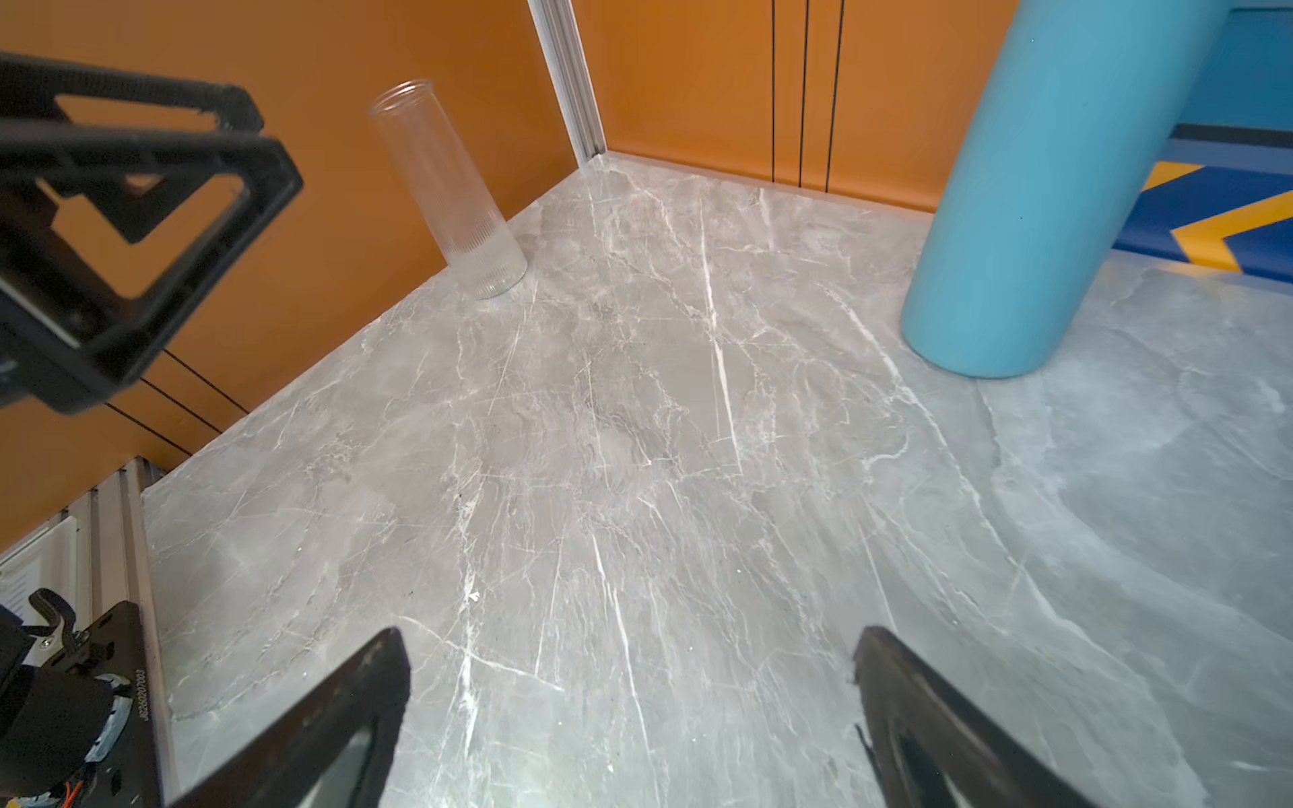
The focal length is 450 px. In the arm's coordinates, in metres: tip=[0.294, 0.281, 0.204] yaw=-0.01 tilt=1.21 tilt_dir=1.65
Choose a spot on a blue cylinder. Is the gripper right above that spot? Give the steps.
Blue cylinder: at (1098, 69)
Spot straight below the gripper: (716, 754)
Error right in the image ≈ 0.213 m
Error up in the image ≈ 0.203 m
Image right, in the arm's axes = (cos(yaw), sin(yaw)) = (cos(-0.01), sin(-0.01)) = (1.000, -0.010)
Image up, in the arm's axes = (-sin(yaw), cos(yaw)) = (0.010, 1.000)
Move = error right × image right + error up × image up = 0.213 × (1.000, -0.010) + 0.203 × (0.010, 1.000) = (0.215, 0.201) m
Target = tip + move = (0.294, 0.281) + (0.215, 0.201) = (0.509, 0.482) m
Distance to move = √(0.215² + 0.201²) = 0.294 m
Lined up (within 0.02 m)? 0.294 ≥ 0.02, so no
